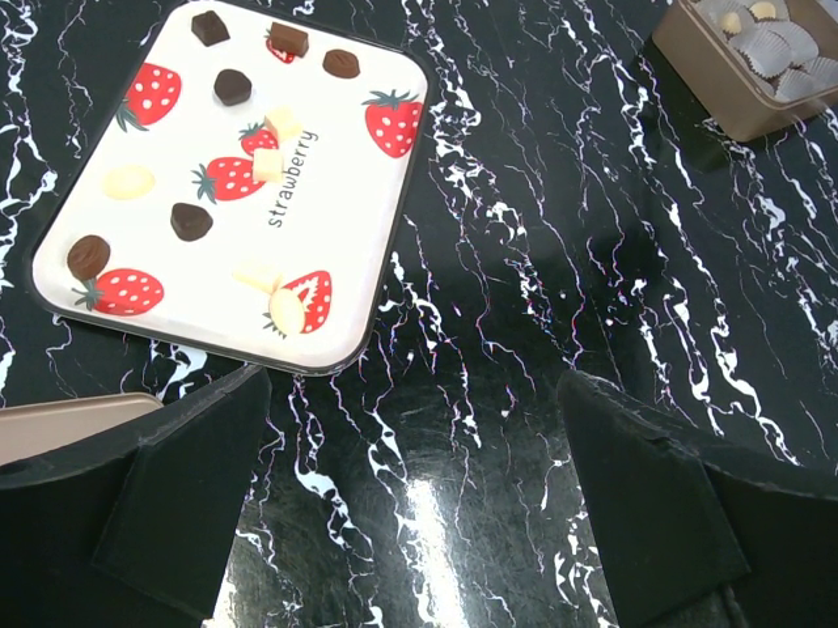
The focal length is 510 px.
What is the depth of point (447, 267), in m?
0.457
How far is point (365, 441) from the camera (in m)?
0.391
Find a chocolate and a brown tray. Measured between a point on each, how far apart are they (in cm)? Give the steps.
Chocolate: at (88, 255), depth ≈ 39.0 cm
Brown tray: at (716, 77), depth ≈ 56.6 cm
Gap across the image ≈ 62.9 cm
Depth gap = 56.6 - 39.0 = 17.6 cm
Total distance = sqrt(gap across the image^2 + depth gap^2) = sqrt(62.9^2 + 17.6^2) = 65.3 cm
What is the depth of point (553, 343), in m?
0.449
